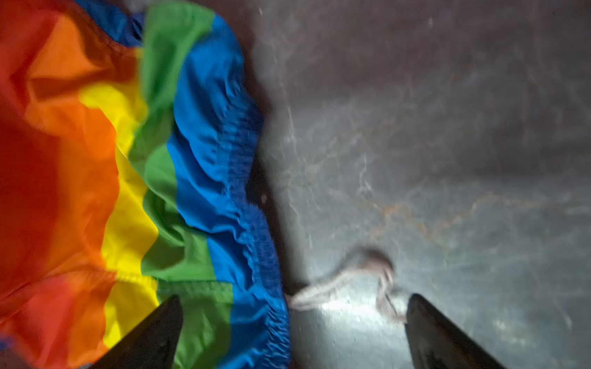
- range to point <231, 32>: 15.5 cm.
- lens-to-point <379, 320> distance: 16.7 cm.
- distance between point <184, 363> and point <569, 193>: 26.7 cm.
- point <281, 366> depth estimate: 18.4 cm.
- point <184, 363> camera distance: 19.1 cm.
